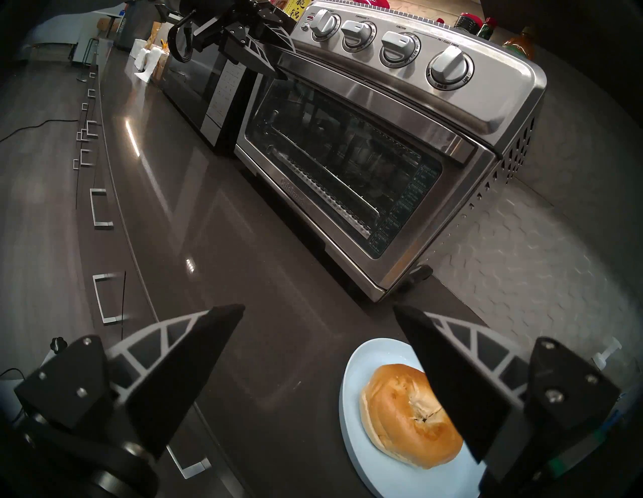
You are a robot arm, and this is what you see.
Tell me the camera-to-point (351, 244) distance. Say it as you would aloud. thirty-one centimetres
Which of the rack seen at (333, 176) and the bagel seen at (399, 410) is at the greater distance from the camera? the rack
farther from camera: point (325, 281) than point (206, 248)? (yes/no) yes
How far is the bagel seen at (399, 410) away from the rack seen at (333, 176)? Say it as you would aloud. twenty-seven centimetres
